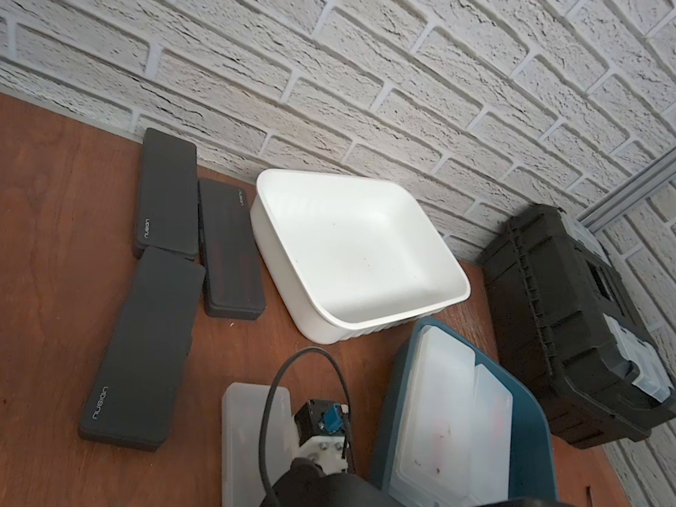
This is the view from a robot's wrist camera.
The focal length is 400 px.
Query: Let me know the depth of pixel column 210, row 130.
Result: Approx. 23.9 inches.
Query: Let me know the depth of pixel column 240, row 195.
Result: Approx. 22.2 inches.
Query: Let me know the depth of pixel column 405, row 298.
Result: Approx. 25.2 inches.
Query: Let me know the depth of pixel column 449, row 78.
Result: Approx. 24.7 inches.
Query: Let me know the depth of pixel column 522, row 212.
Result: Approx. 33.3 inches.
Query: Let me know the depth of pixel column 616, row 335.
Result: Approx. 23.6 inches.
